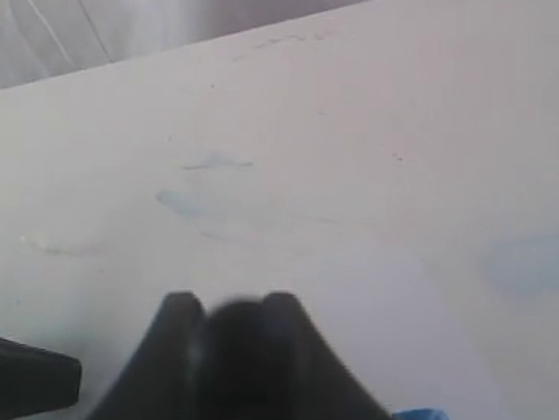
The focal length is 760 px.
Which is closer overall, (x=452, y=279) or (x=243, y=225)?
(x=452, y=279)

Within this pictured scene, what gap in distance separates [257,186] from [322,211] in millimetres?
57

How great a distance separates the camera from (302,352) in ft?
0.323

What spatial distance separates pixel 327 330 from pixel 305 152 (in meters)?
0.145

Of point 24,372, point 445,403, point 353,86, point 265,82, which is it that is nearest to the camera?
point 445,403

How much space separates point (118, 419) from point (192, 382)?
0.63 inches

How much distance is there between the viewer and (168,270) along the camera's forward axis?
1.544 feet

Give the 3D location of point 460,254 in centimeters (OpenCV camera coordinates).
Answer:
(9.2, 2.2, 40.3)

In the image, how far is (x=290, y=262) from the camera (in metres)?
0.440

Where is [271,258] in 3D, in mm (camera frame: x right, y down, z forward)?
(-5, 28, 447)

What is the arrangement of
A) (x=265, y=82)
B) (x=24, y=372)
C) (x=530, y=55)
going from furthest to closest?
(x=265, y=82), (x=530, y=55), (x=24, y=372)

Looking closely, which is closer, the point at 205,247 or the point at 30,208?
the point at 205,247

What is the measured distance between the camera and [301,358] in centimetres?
9.7

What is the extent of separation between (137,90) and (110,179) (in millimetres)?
114

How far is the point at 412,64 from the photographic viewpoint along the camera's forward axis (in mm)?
531

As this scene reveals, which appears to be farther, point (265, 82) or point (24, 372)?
point (265, 82)

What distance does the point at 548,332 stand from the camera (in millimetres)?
357

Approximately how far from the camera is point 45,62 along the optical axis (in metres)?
0.820

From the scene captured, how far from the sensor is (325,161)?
0.491 metres

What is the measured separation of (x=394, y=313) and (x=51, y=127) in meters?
0.385

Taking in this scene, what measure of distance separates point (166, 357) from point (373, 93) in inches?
17.52

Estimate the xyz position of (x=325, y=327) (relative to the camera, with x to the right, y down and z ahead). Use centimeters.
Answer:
(2.3, 6.0, 39.9)

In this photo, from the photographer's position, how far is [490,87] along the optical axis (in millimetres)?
486
